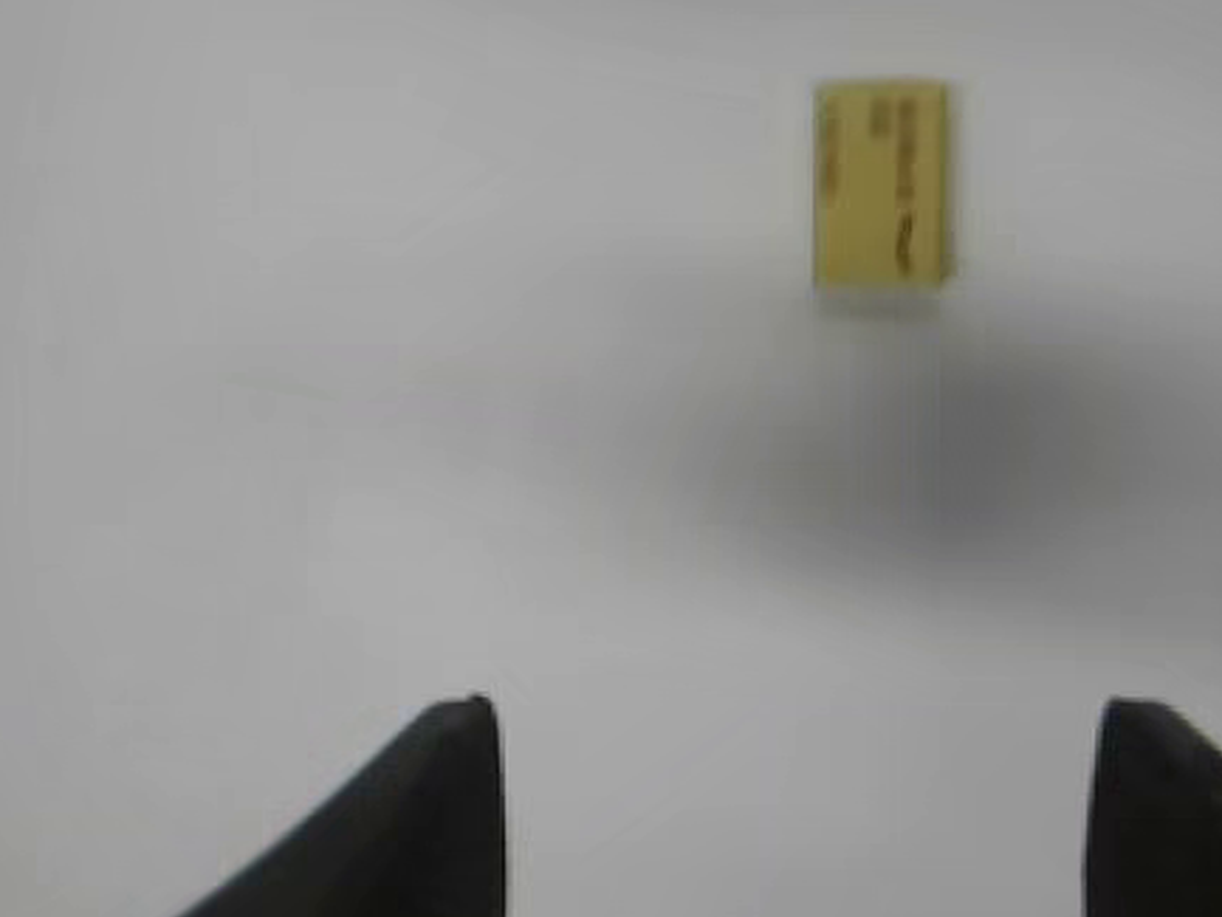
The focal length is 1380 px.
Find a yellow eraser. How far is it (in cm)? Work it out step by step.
Location: (881, 128)
Edges: (883, 80), (883, 286)
Size in pixels = 286 - 80 = 206 px
Actual size ≈ 3.2 cm
Distance = focal length * actual size / size in pixels = 1380 * 3.2 / 206 = 21.4 cm
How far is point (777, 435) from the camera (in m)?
0.23
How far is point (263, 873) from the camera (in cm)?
8.9
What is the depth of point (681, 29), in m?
0.23
